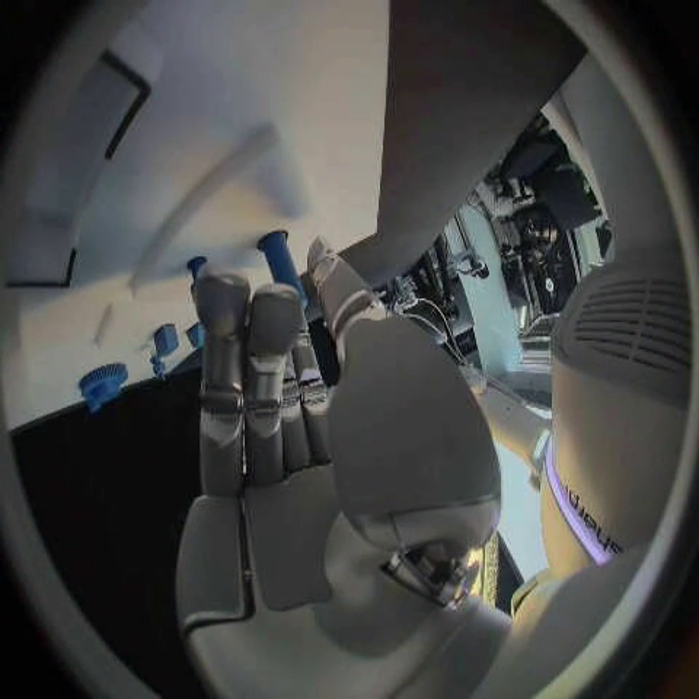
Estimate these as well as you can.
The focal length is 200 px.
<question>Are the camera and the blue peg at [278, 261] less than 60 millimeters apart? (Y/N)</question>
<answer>N</answer>
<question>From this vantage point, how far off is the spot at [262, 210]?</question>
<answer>approx. 92 millimeters</answer>
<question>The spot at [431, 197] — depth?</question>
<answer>approx. 180 millimeters</answer>
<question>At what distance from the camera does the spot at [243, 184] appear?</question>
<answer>approx. 69 millimeters</answer>
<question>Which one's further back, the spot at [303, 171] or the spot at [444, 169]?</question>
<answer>the spot at [444, 169]</answer>
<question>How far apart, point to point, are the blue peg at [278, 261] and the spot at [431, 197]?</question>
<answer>approx. 178 millimeters</answer>
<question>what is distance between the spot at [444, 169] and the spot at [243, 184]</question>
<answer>approx. 165 millimeters</answer>
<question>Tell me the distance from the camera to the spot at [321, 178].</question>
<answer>approx. 96 millimeters</answer>
